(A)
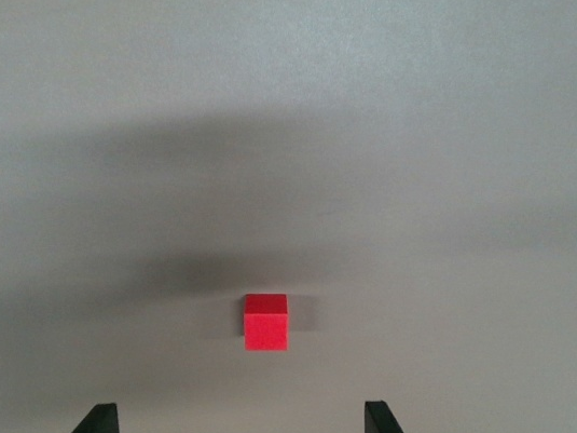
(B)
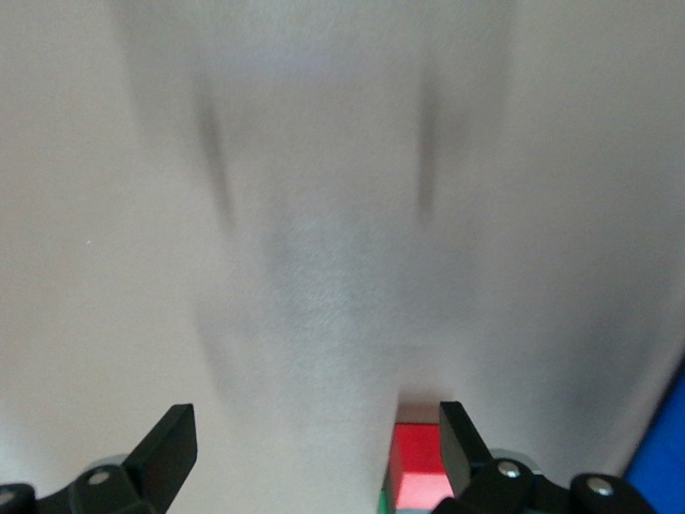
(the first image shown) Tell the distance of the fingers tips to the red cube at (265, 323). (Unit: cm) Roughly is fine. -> The red cube at (265, 323) is 17 centimeters away.
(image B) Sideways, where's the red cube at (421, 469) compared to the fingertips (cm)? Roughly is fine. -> 6 centimeters to the right or so.
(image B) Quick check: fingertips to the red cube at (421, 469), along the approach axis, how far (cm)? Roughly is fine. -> The red cube at (421, 469): 6 centimeters.
